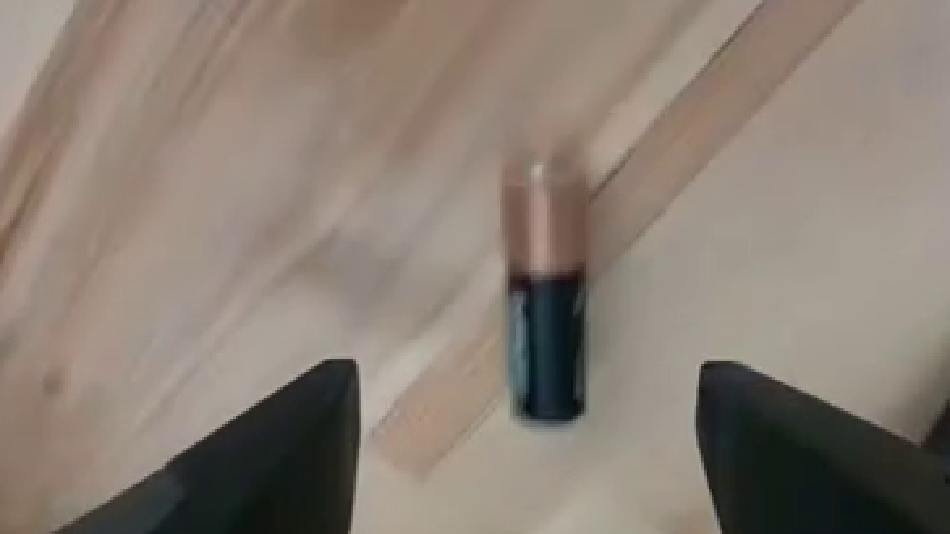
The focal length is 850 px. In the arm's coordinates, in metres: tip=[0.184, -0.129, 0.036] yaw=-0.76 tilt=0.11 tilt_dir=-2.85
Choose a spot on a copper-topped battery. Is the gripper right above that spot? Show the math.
Copper-topped battery: pixel (548, 197)
Going straight down, the gripper lands at: (535, 252)
Gap right in the image ≈ 0.002 m
Gap up in the image ≈ 0.010 m
Image right, in the arm's axes = (cos(yaw), sin(yaw)) = (cos(-0.76), sin(-0.76)) = (0.725, -0.689)
Image up, in the arm's axes = (-sin(yaw), cos(yaw)) = (0.689, 0.725)
Move = gap right * image right + gap up * image up = 0.002 * (0.725, -0.689) + 0.010 * (0.689, 0.725) = (0.008, 0.006) m
Target = tip + move = (0.184, -0.129) + (0.008, 0.006) = (0.192, -0.123) m
Distance to move = sqrt(0.008^2 + 0.006^2) = 0.010 m
Lined up (within 0.02 m)? 0.010 < 0.02, so yes
